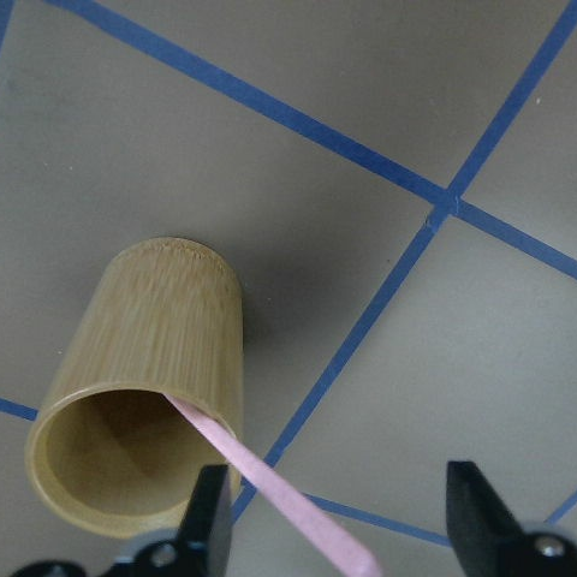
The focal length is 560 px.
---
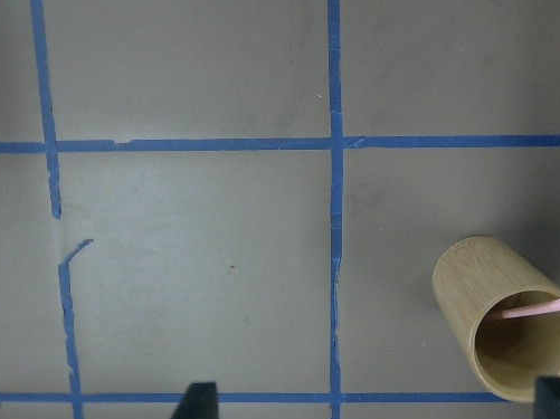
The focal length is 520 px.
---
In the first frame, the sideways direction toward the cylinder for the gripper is left.
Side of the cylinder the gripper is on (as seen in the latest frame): left
